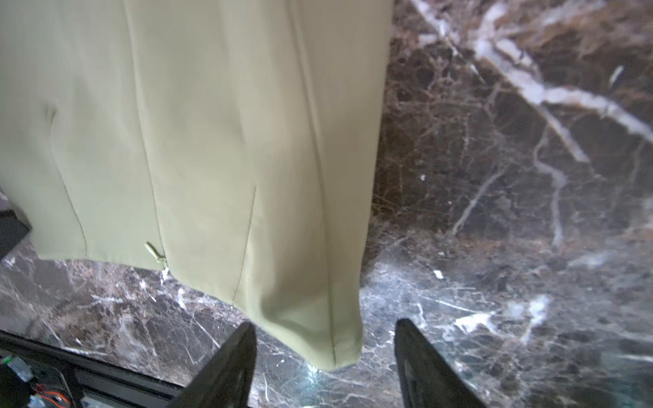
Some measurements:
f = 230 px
Along the gripper's pointing direction, would the skirt at 212,140 lie beyond a 10 centimeters advance? no
Left or right: where is the skirt at 212,140 relative to the jaws? left
